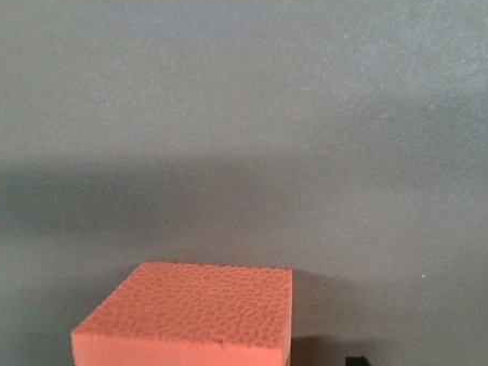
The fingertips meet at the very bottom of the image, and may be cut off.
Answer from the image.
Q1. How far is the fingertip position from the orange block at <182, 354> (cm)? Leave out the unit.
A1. 6

